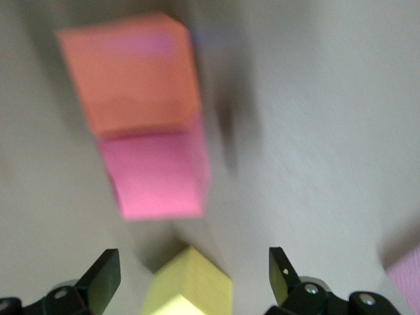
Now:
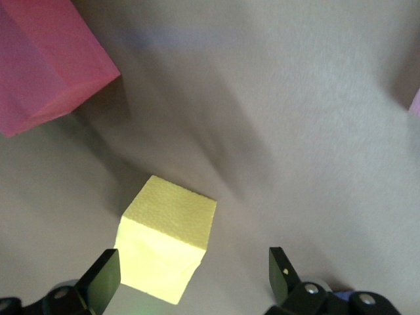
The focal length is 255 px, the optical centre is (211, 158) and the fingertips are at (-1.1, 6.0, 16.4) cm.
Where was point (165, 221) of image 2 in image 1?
[206, 302]
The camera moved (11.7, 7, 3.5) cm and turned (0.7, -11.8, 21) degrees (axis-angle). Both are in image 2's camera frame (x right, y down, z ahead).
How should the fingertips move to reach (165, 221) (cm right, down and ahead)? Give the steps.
In image 1: (206, 302)
Lens distortion: small
Corrected for the turn = (206, 302) rotated by (-0.7, 11.8, -21) degrees = (314, 294)
Disparity in x = 314 - 165 = 149 px
Pixels from centre = 314 - 211 = 103 px
Depth = (focal length · move right - pixels from centre · move ahead) / disparity = (255 · 11.7 - 103 · 3.5) / 149 = (2983.5 - 360.5) / 149 = 2623 / 149 = 17.6 cm
Right of the camera = (x - centre x) · depth / focal length = (165 - 211) · 17.6 / 255 = -3.2 cm
Down from the camera = (y - centre y) · depth / focal length = (221 - 158) · 17.6 / 255 = 4.3 cm
Offset = (right, down, depth) - fingertips = (-3.2, 4.3, 17.6) - (-1.1, 6.0, 16.4) = (-2.1, -1.7, 1.2) cm
Between the fingers? maybe
